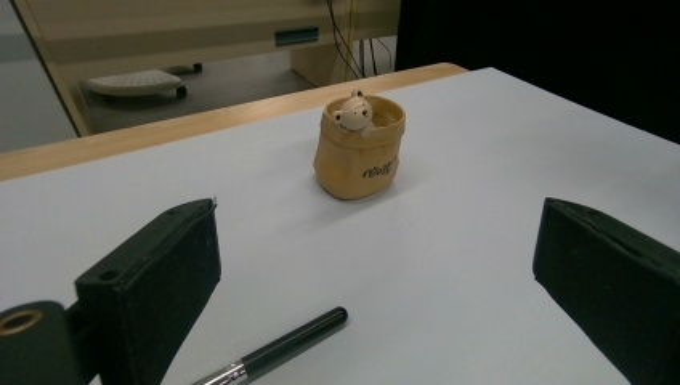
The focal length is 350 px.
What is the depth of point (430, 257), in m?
0.292
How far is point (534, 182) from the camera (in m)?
0.386
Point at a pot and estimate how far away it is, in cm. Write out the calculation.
Location: (361, 148)
Endpoints: (320, 139), (397, 154)
Size in the image = √((397 − 320)² + (154 − 139)²) = 78 px
Real size ≈ 7.4 cm
Distance from the camera = focal length × real size ÷ size in the image = 350 × 7.4 ÷ 78 = 33.2 cm
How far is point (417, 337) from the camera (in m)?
0.236
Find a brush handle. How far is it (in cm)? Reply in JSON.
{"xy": [291, 344], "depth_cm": 21.9}
